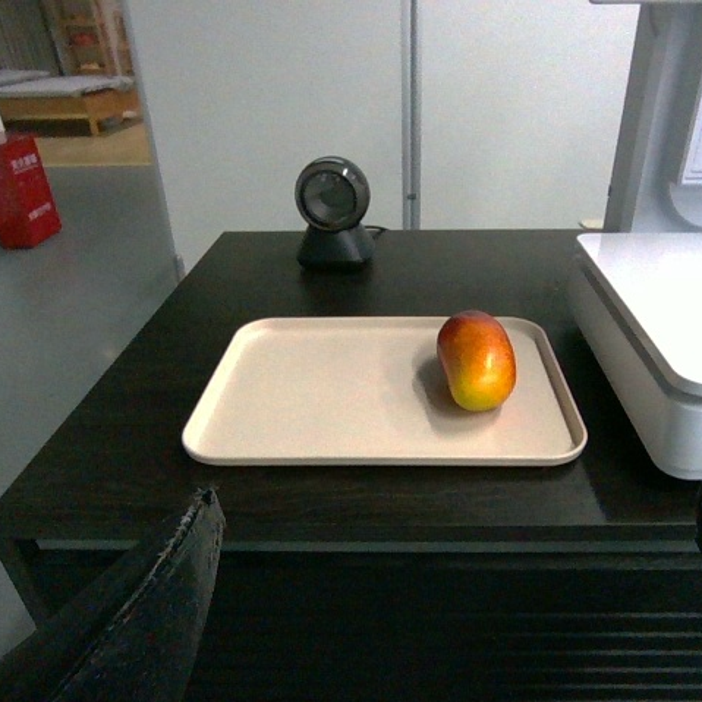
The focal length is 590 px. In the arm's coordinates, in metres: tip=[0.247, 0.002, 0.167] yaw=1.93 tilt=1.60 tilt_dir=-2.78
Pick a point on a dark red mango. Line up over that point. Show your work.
Dark red mango: pixel (477, 359)
Where the gripper would land: below the picture
Gap right in the picture: about 0.050 m
Gap up in the picture: about 0.325 m
Picture right, in the arm's axes = (cos(yaw), sin(yaw)) = (cos(1.93), sin(1.93)) = (-0.352, 0.936)
Picture up, in the arm's axes = (-sin(yaw), cos(yaw)) = (-0.936, -0.352)
Move = gap right * picture right + gap up * picture up = 0.050 * (-0.352, 0.936) + 0.325 * (-0.936, -0.352) = (-0.322, -0.068) m
Target = tip + move = (0.247, 0.002) + (-0.322, -0.068) = (-0.075, -0.066) m
Distance to move = sqrt((-0.322)^2 + (-0.068)^2) = 0.329 m
Lined up to begin with (within 0.02 m)? 0.329 >= 0.02, so no
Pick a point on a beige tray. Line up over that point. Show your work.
Beige tray: pixel (318, 412)
Where the gripper would land: below the picture
Gap right in the picture: about -0.076 m
Gap up in the picture: about 0.328 m
Picture right, in the arm's axes = (cos(yaw), sin(yaw)) = (cos(1.93), sin(1.93)) = (-0.352, 0.936)
Picture up, in the arm's axes = (-sin(yaw), cos(yaw)) = (-0.936, -0.352)
Move = gap right * picture right + gap up * picture up = -0.076 * (-0.352, 0.936) + 0.328 * (-0.936, -0.352) = (-0.280, -0.187) m
Target = tip + move = (0.247, 0.002) + (-0.280, -0.187) = (-0.033, -0.185) m
Distance to move = sqrt((-0.280)^2 + (-0.187)^2) = 0.337 m
Lined up to begin with (within 0.02 m)? 0.337 >= 0.02, so no
